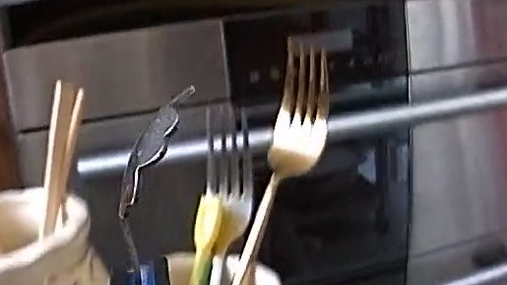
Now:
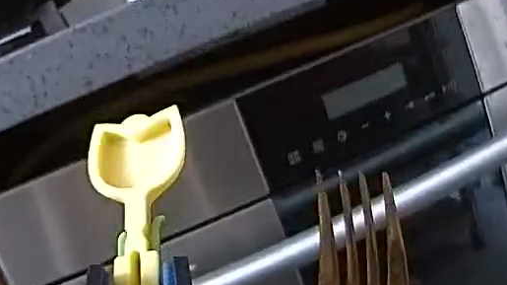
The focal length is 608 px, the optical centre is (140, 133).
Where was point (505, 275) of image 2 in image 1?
[395, 220]
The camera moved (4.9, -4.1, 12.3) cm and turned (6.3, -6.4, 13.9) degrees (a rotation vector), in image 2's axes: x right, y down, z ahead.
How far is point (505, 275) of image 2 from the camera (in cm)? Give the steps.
Same point in image 1: (395, 220)
Lens distortion: too large to triangulate
Depth by eye ≈ 45.0 cm
